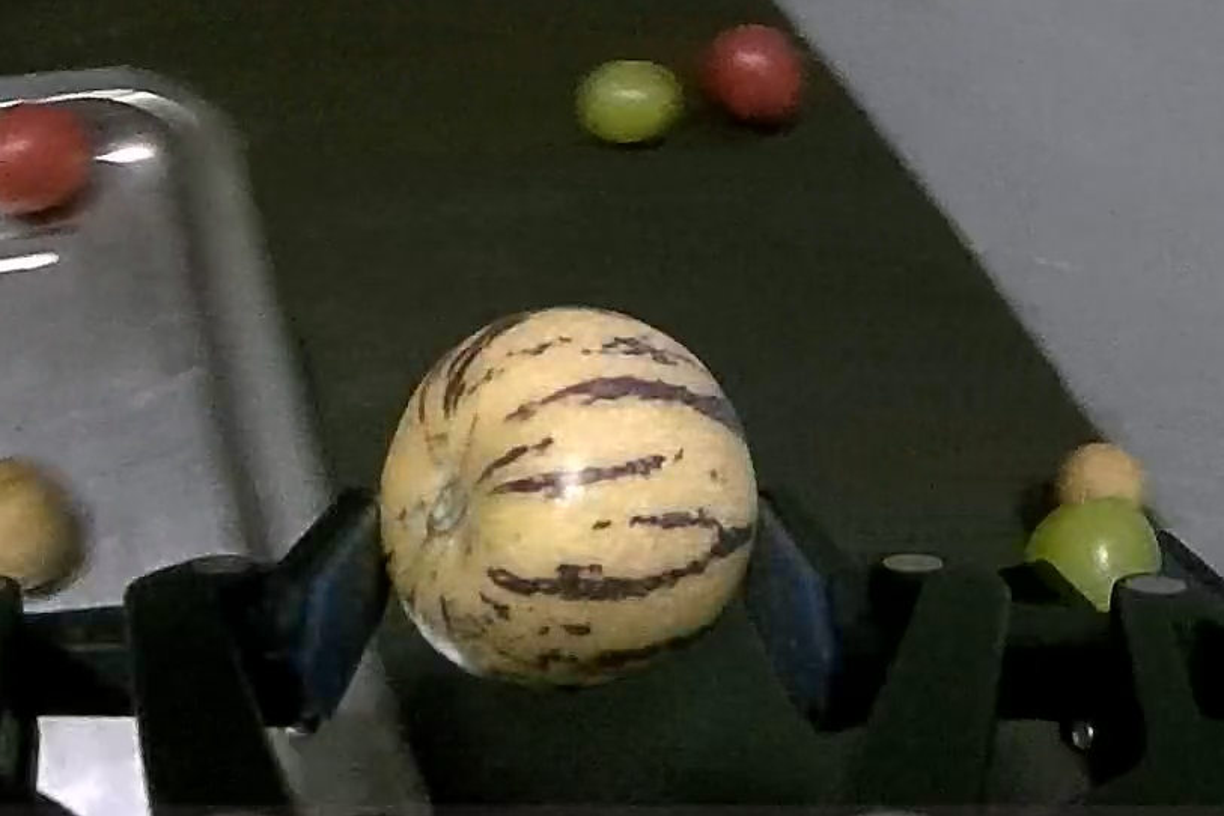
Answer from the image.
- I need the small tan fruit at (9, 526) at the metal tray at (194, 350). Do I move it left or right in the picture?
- Right
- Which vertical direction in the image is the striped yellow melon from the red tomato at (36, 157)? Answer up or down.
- Down
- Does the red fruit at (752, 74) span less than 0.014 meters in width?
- No
